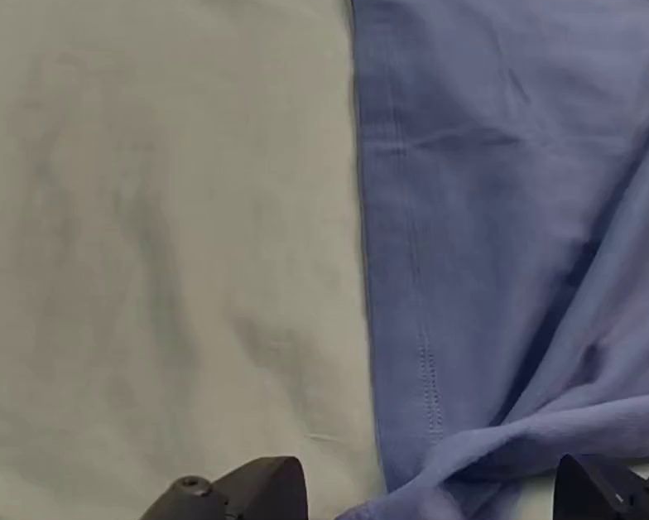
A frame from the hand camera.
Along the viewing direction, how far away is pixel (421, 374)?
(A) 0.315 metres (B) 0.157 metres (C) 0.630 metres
B
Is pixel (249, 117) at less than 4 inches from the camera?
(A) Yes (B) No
B
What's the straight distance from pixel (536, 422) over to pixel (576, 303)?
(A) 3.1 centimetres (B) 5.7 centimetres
B
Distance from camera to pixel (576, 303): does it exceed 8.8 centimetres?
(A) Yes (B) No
A
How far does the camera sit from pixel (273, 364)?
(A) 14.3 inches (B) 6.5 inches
B
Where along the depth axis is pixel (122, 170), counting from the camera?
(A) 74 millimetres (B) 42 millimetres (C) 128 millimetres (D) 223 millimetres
D
